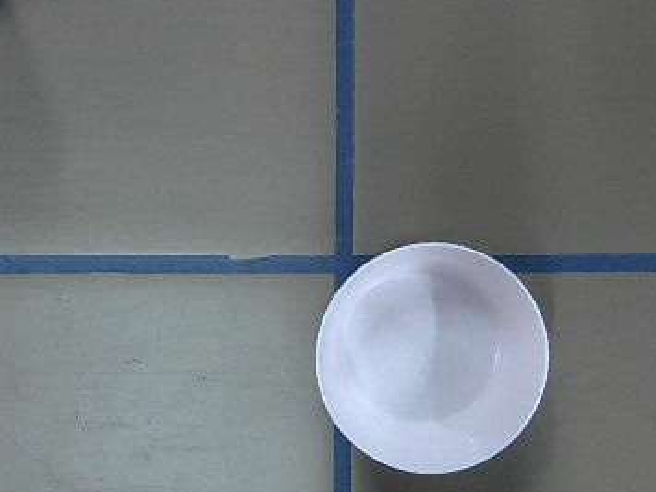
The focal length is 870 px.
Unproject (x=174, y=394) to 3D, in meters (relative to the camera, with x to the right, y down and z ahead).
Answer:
(-0.087, 0.084, 0.488)

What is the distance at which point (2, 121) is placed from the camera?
481 millimetres

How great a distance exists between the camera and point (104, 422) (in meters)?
0.489

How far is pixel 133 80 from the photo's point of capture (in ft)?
1.574

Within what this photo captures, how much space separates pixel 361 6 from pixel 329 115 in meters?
0.061

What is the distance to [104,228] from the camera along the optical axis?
0.484 m

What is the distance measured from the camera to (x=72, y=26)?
47.8cm

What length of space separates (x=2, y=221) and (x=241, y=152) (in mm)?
139

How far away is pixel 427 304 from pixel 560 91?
13.8 cm

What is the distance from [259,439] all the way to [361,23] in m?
0.239

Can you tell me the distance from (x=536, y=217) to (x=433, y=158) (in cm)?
6.7

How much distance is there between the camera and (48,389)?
0.487 meters

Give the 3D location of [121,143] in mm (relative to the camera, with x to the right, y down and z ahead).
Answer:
(-115, -57, 482)

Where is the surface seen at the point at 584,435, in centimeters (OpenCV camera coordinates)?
(14.7, 10.8, 49.1)

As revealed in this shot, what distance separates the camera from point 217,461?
1.606ft

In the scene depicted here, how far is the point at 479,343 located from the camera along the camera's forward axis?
1.569 ft

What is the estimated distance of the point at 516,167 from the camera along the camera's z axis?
1.584 ft

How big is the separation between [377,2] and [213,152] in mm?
121
